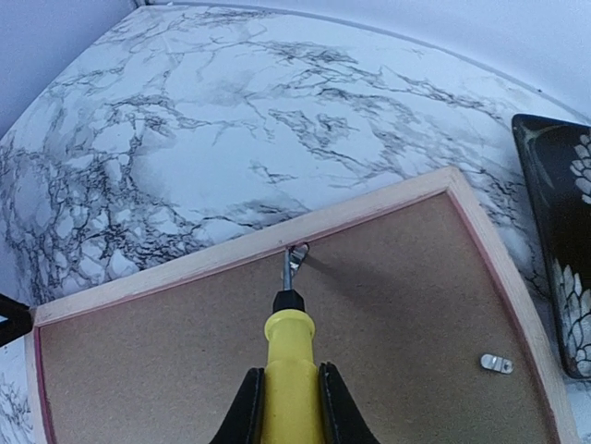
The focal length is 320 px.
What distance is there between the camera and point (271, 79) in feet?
0.90

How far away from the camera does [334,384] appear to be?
2.90 inches

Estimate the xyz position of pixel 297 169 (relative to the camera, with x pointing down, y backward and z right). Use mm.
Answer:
(-35, -224, 7)

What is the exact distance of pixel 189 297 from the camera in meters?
0.18

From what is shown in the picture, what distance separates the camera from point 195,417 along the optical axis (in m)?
0.15

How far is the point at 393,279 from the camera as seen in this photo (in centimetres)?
16.6

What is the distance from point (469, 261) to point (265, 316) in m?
0.12

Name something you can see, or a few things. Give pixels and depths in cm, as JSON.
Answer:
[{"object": "backing board", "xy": [397, 324], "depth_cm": 15.5}, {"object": "table", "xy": [232, 111], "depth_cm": 26.2}]

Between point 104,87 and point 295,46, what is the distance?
234 mm

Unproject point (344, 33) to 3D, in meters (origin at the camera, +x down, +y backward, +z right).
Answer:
(-0.199, -0.298, 0.061)

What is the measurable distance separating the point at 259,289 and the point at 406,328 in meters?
0.08

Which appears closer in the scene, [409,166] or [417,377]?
[417,377]

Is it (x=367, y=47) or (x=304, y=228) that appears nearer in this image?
(x=304, y=228)

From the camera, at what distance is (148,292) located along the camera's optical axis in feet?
0.59

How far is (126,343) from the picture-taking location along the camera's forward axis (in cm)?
16.9

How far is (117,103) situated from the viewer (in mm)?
302

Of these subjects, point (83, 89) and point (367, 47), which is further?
point (83, 89)

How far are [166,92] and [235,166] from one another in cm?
13.6
